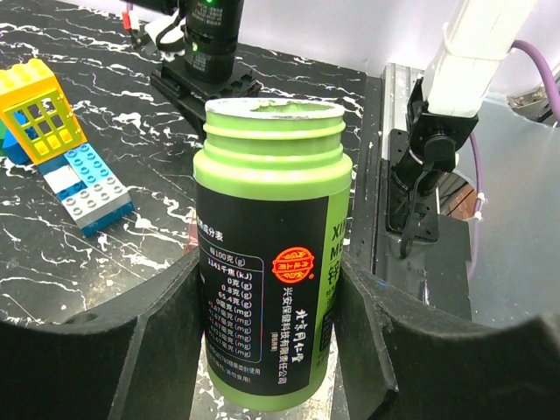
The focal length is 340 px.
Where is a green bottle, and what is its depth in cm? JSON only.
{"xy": [273, 168], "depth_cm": 8.6}
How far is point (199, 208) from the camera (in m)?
0.101
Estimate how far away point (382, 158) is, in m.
0.534
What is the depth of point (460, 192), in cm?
51.0
